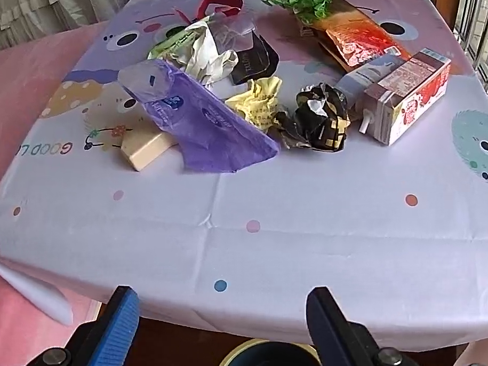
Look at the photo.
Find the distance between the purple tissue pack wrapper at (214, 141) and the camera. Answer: The depth is 33.9 centimetres.
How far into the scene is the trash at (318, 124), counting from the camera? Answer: It's roughly 29.0 centimetres from the lens.
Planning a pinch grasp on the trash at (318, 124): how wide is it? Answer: Approximately 6.8 centimetres.
